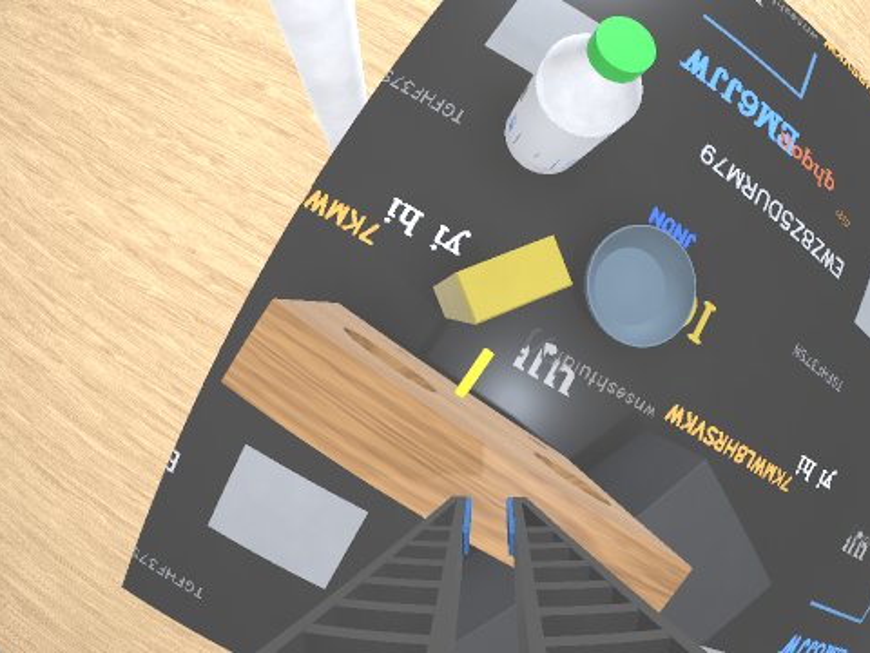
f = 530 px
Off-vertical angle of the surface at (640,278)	90 degrees
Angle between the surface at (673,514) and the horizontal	0 degrees
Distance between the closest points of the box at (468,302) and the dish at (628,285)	5.0 cm
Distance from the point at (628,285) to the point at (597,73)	17.3 cm
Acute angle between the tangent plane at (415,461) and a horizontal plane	0 degrees
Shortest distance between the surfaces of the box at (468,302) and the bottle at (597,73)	7.1 cm
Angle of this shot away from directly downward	4 degrees
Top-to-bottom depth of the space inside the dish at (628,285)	2.2 cm
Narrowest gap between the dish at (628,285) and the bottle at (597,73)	5.3 cm
